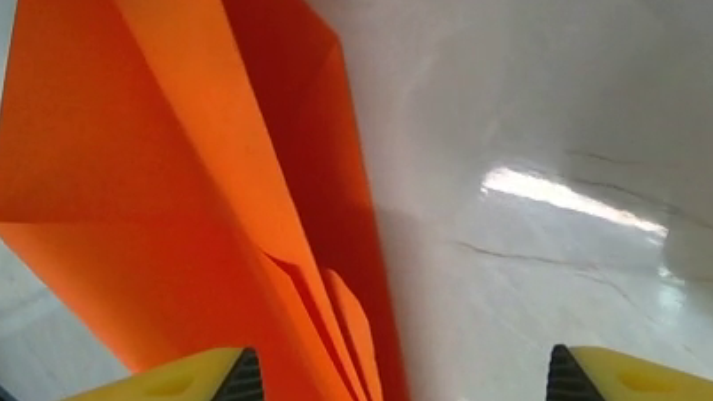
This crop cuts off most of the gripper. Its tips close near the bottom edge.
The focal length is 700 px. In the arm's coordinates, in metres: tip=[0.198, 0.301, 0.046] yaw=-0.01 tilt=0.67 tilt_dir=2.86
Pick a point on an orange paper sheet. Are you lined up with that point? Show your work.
Orange paper sheet: at (178, 174)
Spot straight below the gripper: (531, 273)
Error right in the picture ≈ -0.081 m
Error up in the picture ≈ 0.004 m
Picture right, in the arm's axes = (cos(yaw), sin(yaw)) = (cos(-0.01), sin(-0.01)) = (1.000, -0.010)
Picture up, in the arm's axes = (-sin(yaw), cos(yaw)) = (0.010, 1.000)
Move = error right × picture right + error up × picture up = -0.081 × (1.000, -0.010) + 0.004 × (0.010, 1.000) = (-0.081, 0.005) m
New position = tip + move = (0.198, 0.301) + (-0.081, 0.005) = (0.117, 0.306) m
Length of the move = √((-0.081)² + 0.005²) = 0.081 m
Lined up (within 0.02 m)? 0.081 ≥ 0.02, so no
